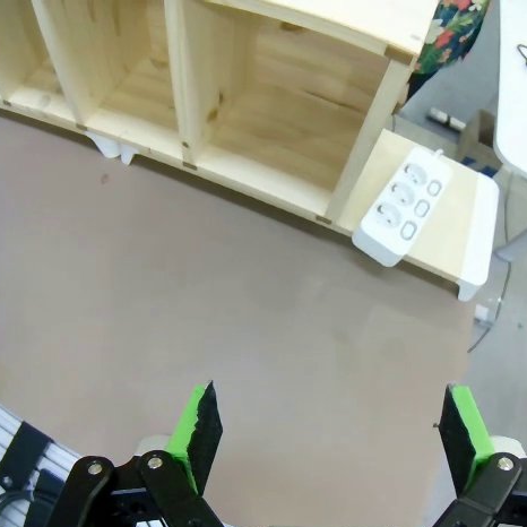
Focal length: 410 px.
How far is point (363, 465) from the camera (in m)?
0.483
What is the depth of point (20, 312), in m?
0.460
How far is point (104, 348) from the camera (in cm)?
47.1
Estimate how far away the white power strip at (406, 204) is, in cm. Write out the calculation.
Real size ≈ 6.9 cm
Edge pixels: (383, 189), (427, 218)
Apparent size = sqrt((427 - 383)^2 + (218 - 189)^2) = 53 px
Depth = focal length * real size / apparent size = 410 * 6.9 / 53 = 53.4 cm
